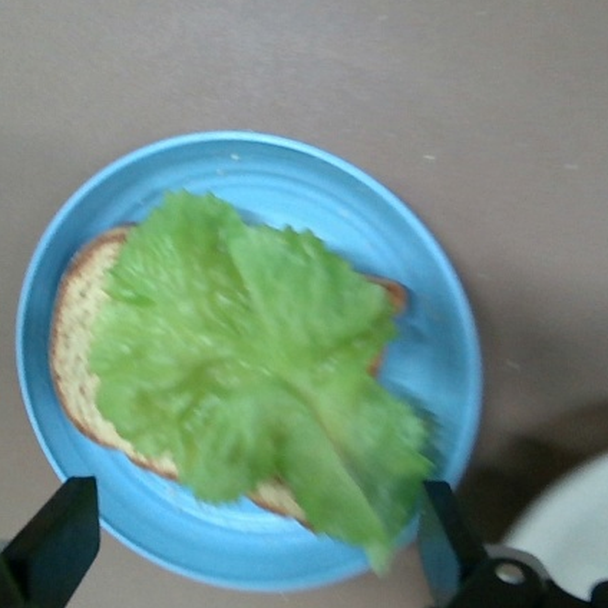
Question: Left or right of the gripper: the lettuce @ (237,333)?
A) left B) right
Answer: A)

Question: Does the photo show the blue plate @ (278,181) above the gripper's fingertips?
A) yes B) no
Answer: A)

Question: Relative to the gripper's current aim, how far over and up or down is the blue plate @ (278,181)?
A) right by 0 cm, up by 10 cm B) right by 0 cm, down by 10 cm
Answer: A)

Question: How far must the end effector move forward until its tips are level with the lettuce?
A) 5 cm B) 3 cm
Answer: A)

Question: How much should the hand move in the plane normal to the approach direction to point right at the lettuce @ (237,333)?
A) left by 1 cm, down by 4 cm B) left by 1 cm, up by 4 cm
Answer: B)

